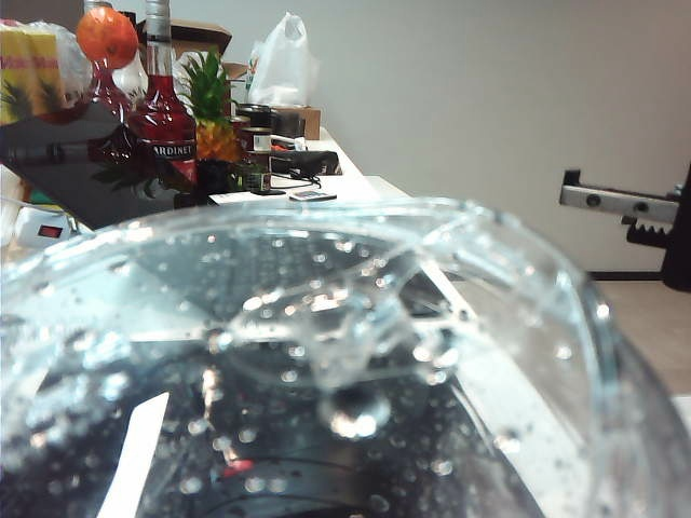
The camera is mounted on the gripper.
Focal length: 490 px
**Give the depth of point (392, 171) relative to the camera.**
189 centimeters.

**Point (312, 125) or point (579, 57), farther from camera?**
Point (579, 57).

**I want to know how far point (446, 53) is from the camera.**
179 centimeters.

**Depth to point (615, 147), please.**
214 centimeters.

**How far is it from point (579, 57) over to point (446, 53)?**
57 centimeters.

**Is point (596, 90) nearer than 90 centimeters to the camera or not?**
Nope.

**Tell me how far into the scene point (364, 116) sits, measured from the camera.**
178 centimeters.

